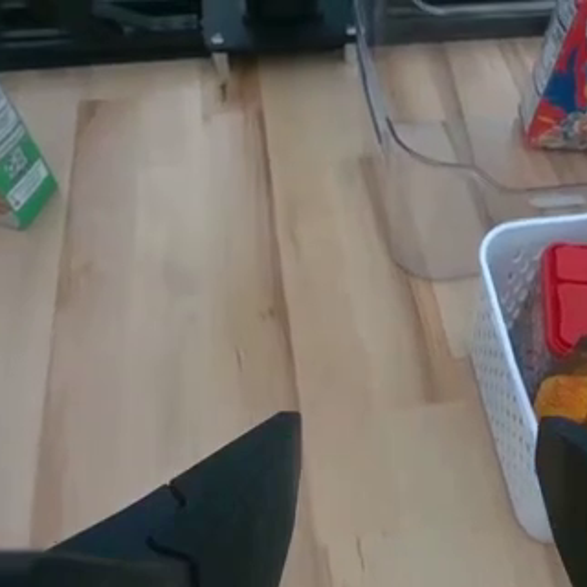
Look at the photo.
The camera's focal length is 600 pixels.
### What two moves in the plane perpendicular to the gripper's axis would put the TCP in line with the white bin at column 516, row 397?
Right by 52 mm, down by 63 mm

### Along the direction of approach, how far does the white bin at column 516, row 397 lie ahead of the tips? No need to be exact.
141 mm

